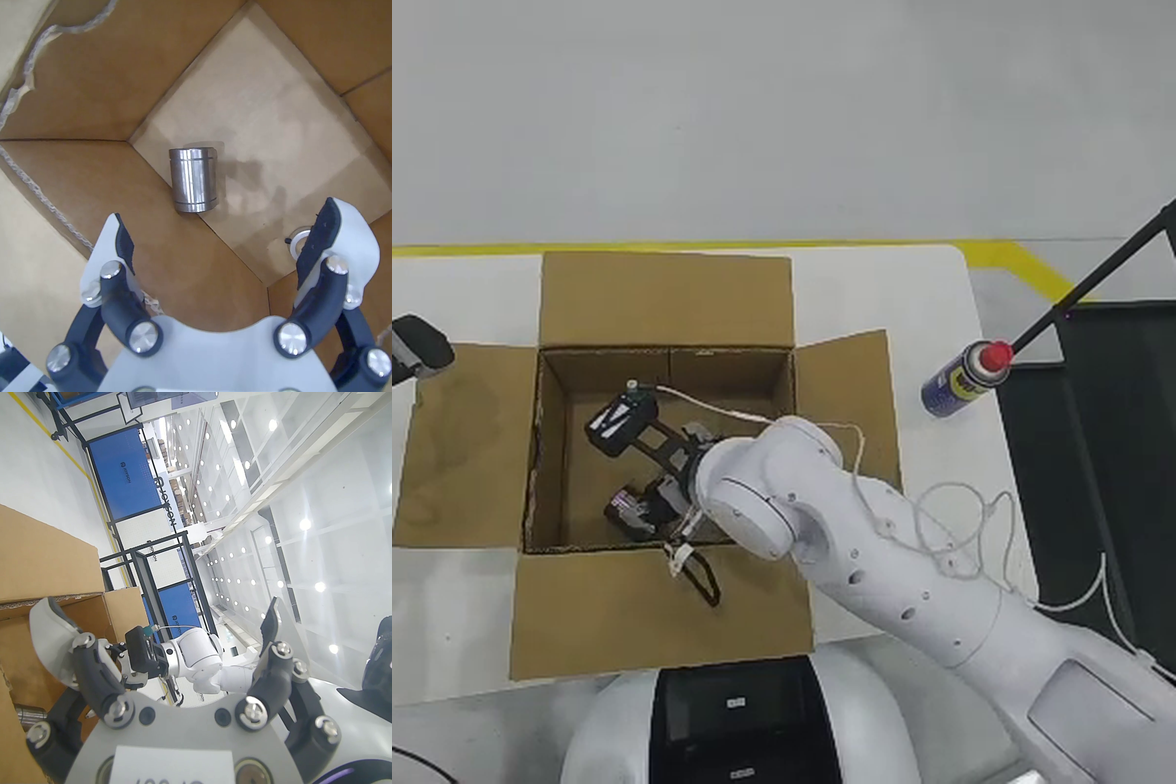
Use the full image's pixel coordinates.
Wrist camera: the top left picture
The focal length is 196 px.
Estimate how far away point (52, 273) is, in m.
0.12
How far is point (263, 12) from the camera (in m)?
0.19
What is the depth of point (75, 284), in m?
0.13
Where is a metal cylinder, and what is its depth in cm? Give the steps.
Position in the image: (195, 179)
Endpoints: (192, 146), (197, 213)
Size in the image = √((197 − 192)² + (213 − 146)²) = 67 px
True size ≈ 7.3 cm
Distance = focal length × true size ÷ size in the image = 196 × 7.3 ÷ 67 = 21.4 cm
